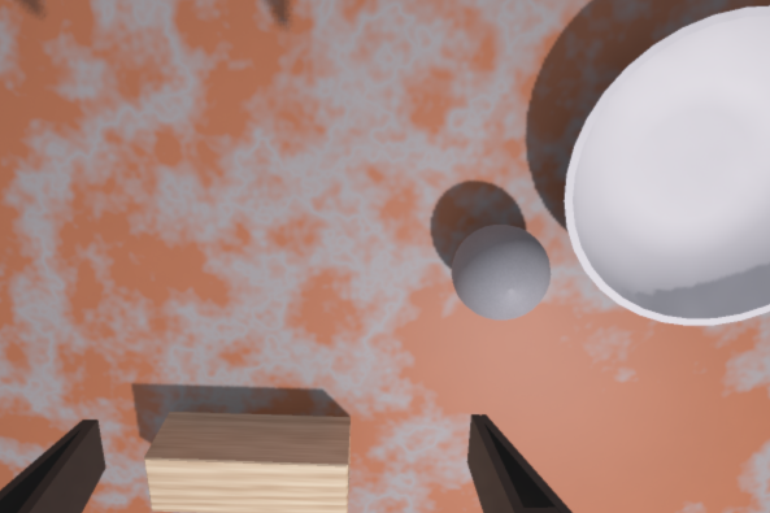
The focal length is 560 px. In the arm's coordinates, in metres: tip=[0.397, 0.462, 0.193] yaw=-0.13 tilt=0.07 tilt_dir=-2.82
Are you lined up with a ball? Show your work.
Ball: at (500, 272)
Where the gripper would land: (332, 232)
Gap right in the image ≈ 0.066 m
Gap up in the image ≈ -0.002 m
Image right, in the arm's axes = (cos(yaw), sin(yaw)) = (cos(-0.13), sin(-0.13)) = (0.992, -0.130)
Image up, in the arm's axes = (-sin(yaw), cos(yaw)) = (0.130, 0.992)
Move = gap right * image right + gap up * image up = 0.066 * (0.992, -0.130) + (-0.002) * (0.130, 0.992) = (0.065, -0.011) m
Goal = tip + move = (0.397, 0.462) + (0.065, -0.011) = (0.462, 0.451) m
Distance to move = sqrt(0.065^2 + (-0.011)^2) = 0.066 m
Lined up (within 0.02 m)? 0.066 >= 0.02, so no
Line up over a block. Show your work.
Block: at (251, 464)
Where the gripper would land: (332, 232)
Gap right in the image ≈ -0.036 m
Gap up in the image ≈ -0.098 m
Image right, in the arm's axes = (cos(yaw), sin(yaw)) = (cos(-0.13), sin(-0.13)) = (0.992, -0.130)
Image up, in the arm's axes = (-sin(yaw), cos(yaw)) = (0.130, 0.992)
Move = gap right * image right + gap up * image up = -0.036 * (0.992, -0.130) + (-0.098) * (0.130, 0.992) = (-0.048, -0.093) m
Goal = tip + move = (0.397, 0.462) + (-0.048, -0.093) = (0.349, 0.369) m
Distance to move = sqrt((-0.048)^2 + (-0.093)^2) = 0.105 m
Lined up already (within 0.02 m)? 0.105 >= 0.02, so no
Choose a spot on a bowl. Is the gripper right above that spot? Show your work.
Bowl: at (734, 165)
Where the gripper would land: (332, 232)
Gap right in the image ≈ 0.165 m
Gap up in the image ≈ 0.033 m
Image right, in the arm's axes = (cos(yaw), sin(yaw)) = (cos(-0.13), sin(-0.13)) = (0.992, -0.130)
Image up, in the arm's axes = (-sin(yaw), cos(yaw)) = (0.130, 0.992)
Move = gap right * image right + gap up * image up = 0.165 * (0.992, -0.130) + 0.033 * (0.130, 0.992) = (0.168, 0.011) m
Goal = tip + move = (0.397, 0.462) + (0.168, 0.011) = (0.565, 0.473) m
Distance to move = sqrt(0.168^2 + 0.011^2) = 0.168 m
Lined up (within 0.02 m)? 0.168 >= 0.02, so no
